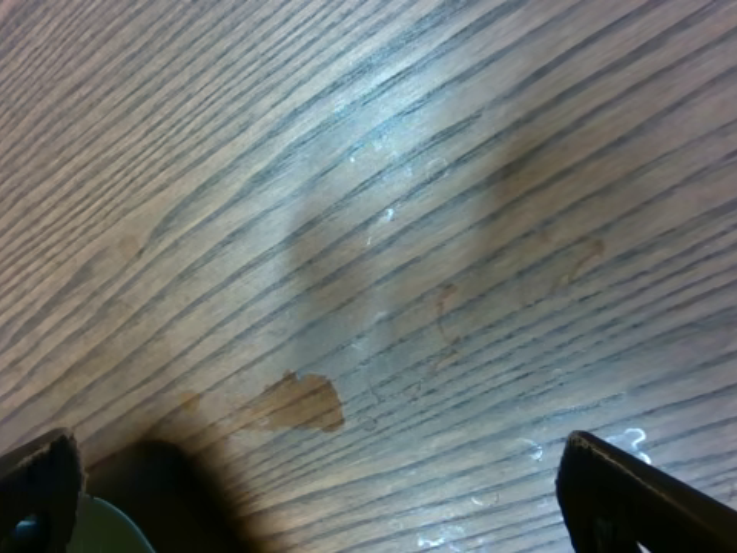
Sideways distance, fingertips to the small brown stain @ 297,404?
left 8 millimetres
fingertips to the small brown stain @ 297,404, forward component along the approach axis only?
(A) 79 millimetres
(B) 41 millimetres
(A)
